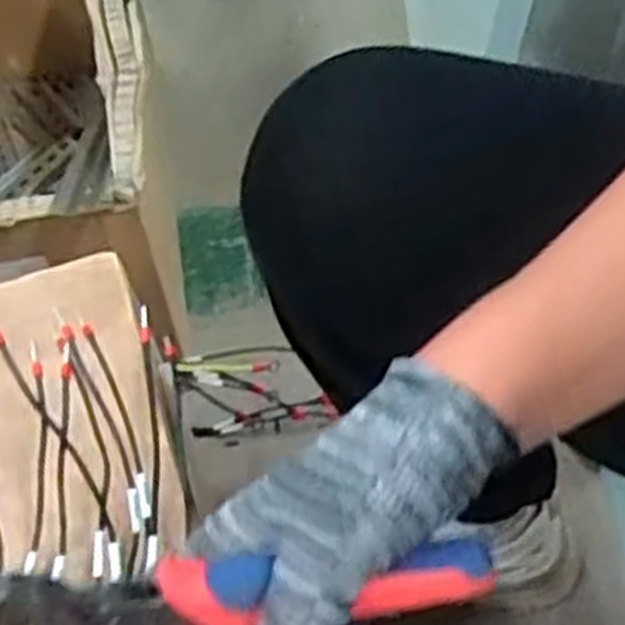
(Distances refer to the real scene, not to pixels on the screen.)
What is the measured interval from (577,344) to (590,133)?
155 mm

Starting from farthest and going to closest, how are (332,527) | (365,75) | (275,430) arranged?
(275,430) > (365,75) > (332,527)

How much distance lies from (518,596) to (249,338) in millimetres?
348

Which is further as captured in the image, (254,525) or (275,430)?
(275,430)

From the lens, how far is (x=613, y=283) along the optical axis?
1.141 ft

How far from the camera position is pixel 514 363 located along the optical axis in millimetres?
344

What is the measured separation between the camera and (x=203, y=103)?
1251mm

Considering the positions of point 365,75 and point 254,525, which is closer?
point 254,525

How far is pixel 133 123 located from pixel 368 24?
693 millimetres

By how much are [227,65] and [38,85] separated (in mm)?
245

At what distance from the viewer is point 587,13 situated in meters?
1.180

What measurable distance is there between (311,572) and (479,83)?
9.46 inches

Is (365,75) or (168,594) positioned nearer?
(168,594)

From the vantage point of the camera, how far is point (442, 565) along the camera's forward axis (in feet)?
1.107

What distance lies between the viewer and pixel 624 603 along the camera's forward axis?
74.6 cm

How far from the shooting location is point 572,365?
347 mm

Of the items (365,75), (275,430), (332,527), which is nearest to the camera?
(332,527)

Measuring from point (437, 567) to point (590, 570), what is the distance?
0.465 meters

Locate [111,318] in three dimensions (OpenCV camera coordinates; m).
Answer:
(-0.115, 0.004, 0.593)

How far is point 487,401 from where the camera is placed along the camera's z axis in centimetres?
34.3

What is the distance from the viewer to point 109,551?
0.484 m

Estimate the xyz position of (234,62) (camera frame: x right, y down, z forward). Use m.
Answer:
(-0.094, -0.303, 1.259)

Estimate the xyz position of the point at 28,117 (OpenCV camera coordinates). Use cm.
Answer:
(-29.9, -20.5, 110.5)
